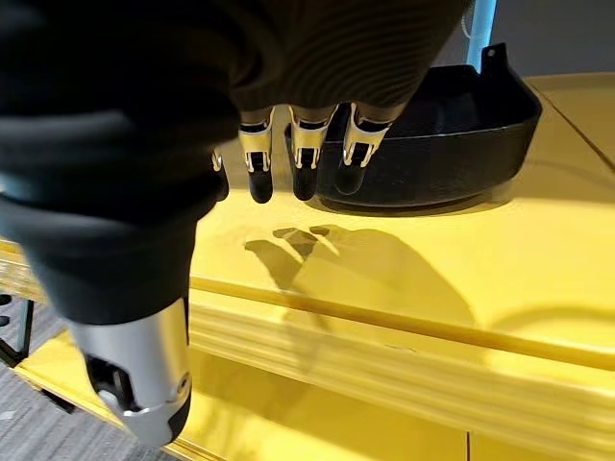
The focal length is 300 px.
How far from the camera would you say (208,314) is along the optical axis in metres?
0.156

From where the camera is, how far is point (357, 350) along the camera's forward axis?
121mm

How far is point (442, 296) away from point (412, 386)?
0.041m

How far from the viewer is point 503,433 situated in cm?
10.6

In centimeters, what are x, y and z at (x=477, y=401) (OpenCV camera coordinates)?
(6.4, 5.5, 10.6)

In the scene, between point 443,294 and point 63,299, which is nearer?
point 63,299

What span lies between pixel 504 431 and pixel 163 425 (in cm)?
11.3

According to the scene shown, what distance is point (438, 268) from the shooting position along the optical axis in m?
0.150

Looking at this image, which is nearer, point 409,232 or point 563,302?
point 563,302

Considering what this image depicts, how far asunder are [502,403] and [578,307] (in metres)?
0.051

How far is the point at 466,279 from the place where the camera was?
0.463 feet

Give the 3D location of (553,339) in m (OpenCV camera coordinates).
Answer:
(0.091, 0.033, 0.106)

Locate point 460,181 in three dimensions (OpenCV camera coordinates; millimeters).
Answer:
(109, -42, 198)

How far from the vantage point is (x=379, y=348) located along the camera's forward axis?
11.6 cm

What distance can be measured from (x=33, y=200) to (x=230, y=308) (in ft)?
0.356

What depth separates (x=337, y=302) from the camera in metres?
0.139

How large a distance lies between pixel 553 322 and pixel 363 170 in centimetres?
10.5

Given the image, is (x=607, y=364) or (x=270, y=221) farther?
(x=270, y=221)

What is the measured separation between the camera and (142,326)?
0.220 feet

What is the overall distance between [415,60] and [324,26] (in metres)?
0.027

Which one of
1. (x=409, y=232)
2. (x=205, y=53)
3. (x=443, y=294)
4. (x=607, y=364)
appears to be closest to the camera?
(x=205, y=53)

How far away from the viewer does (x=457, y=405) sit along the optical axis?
11.0 centimetres

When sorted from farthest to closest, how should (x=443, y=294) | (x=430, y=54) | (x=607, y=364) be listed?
1. (x=443, y=294)
2. (x=607, y=364)
3. (x=430, y=54)
